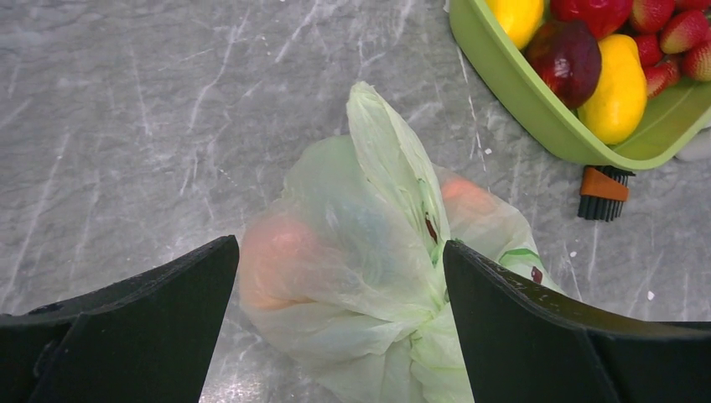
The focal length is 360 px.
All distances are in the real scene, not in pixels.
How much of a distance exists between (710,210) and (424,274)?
1.418ft

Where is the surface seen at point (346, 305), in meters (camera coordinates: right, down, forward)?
(-0.004, 0.058, 0.208)

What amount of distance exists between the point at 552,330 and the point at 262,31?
354 millimetres

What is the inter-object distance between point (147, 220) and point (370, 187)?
196mm

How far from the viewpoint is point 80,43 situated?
0.307 metres

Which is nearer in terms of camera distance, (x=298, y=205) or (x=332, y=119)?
(x=298, y=205)

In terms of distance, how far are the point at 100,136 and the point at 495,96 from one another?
0.379m

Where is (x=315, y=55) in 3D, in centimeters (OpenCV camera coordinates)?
(-3.8, -14.3, 34.9)

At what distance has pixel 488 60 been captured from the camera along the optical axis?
1.123 feet

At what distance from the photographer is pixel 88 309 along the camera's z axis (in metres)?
0.075

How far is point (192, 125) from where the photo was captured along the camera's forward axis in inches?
12.51

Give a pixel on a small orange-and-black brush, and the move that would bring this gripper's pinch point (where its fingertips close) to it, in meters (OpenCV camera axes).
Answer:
(602, 194), offset (0.272, -0.027, 0.234)

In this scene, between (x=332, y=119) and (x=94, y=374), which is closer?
(x=94, y=374)

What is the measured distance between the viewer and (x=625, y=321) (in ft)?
0.237

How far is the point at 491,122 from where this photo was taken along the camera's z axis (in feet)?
1.248

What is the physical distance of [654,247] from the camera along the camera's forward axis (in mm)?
404

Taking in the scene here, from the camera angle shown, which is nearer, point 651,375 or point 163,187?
point 651,375

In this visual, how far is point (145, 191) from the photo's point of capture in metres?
0.303

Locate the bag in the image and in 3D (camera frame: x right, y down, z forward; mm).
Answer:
(369,252), at (9, 29, 220)
